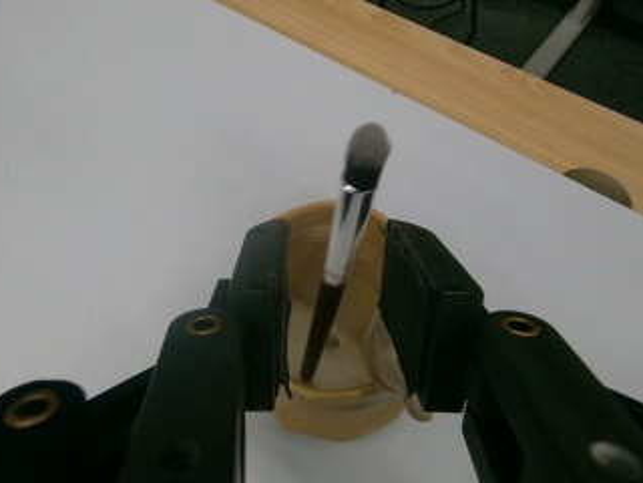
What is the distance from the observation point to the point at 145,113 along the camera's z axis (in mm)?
296

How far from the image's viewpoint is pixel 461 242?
256mm

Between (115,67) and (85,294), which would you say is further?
(115,67)

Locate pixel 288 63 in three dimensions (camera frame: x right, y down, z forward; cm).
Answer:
(-2.5, -13.2, 32.2)

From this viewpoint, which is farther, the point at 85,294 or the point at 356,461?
the point at 85,294

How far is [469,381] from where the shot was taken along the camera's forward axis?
0.077m

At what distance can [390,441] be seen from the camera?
20.5 centimetres

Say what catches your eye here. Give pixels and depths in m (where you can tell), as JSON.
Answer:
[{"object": "makeup brush", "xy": [346, 216]}, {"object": "cup", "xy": [330, 409], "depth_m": 0.149}]

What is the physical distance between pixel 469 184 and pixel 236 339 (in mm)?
237

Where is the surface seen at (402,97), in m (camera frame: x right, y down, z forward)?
(0.056, -0.100, 0.307)

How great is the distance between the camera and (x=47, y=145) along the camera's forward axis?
28.1 cm

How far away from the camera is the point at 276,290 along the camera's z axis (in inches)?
3.11

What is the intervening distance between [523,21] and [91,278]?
159.0 cm

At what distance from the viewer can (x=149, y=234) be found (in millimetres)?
253

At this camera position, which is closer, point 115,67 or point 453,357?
point 453,357

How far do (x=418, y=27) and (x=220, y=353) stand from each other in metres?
0.380

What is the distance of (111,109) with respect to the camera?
29.7 centimetres

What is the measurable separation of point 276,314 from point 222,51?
0.989ft
